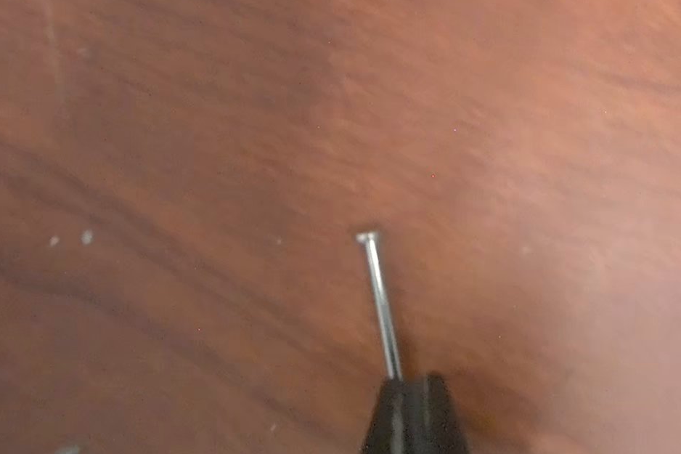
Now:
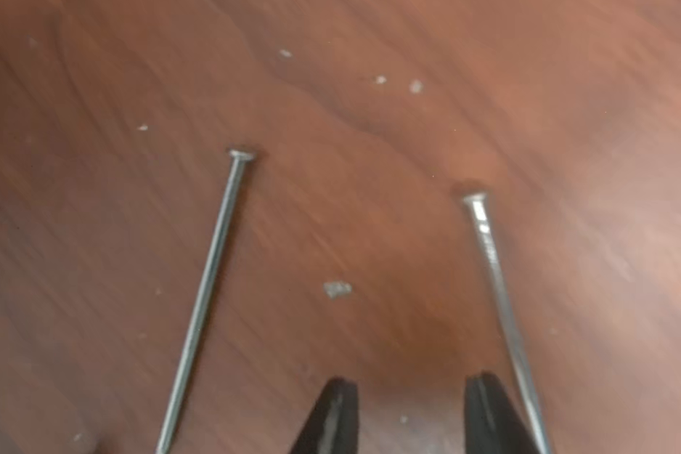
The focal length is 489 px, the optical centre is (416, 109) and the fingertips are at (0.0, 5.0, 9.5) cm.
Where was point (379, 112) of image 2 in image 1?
[61, 272]
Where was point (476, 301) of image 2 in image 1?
[198, 426]
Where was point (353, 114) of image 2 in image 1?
[38, 281]
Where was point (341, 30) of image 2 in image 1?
[7, 206]
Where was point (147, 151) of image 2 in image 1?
out of view
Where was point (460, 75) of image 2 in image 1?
[123, 213]
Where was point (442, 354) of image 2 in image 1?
out of view
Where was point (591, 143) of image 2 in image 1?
[253, 238]
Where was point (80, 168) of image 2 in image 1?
out of view
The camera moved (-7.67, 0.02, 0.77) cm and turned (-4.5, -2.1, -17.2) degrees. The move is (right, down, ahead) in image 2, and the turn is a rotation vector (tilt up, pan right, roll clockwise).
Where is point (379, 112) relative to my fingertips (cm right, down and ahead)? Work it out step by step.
Match in image 1: (61, 272)
Lens distortion: small
With the camera's turn undone = (61, 272) rotated by (4.5, 2.1, 17.2) degrees = (67, 123)
Shift in x = 67 - 379 = -312 px
Pixels from centre = 67 - 416 = -349 px
Depth = (focal length · move right - pixels from centre · move ahead) / shift = (489 · (-7.67) - (-349) · 0.77) / (-312) = (-3750.63 - (-268.73)) / (-312) = -3481.9 / (-312) = 11.2 cm
Right of the camera = (x - centre x) · depth / focal length = (379 - 416) · 11.2 / 489 = -0.8 cm
Down from the camera = (y - centre y) · depth / focal length = (112 - 109) · 11.2 / 489 = 0.1 cm
Offset = (right, down, depth) - fingertips = (-0.8, 0.1, 11.2) - (0.0, 5.0, 9.5) = (-0.8, -4.9, 1.7) cm
Between the fingers? no
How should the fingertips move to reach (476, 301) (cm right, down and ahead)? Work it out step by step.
Match in image 1: (198, 426)
Lens distortion: small
With the camera's turn undone = (198, 426) rotated by (4.5, 2.1, 17.2) degrees = (154, 299)
Shift in x = 154 - 476 = -322 px
Pixels from centre = 154 - 416 = -262 px
Depth = (focal length · move right - pixels from centre · move ahead) / shift = (489 · (-7.67) - (-262) · 0.77) / (-322) = (-3750.63 - (-201.74)) / (-322) = -3548.89 / (-322) = 11.0 cm
Right of the camera ≈ 1.4 cm
Down from the camera ≈ 4.0 cm
Offset = (right, down, depth) - fingertips = (1.4, 4.0, 11.0) - (0.0, 5.0, 9.5) = (1.4, -1.0, 1.5) cm
Between the fingers? no
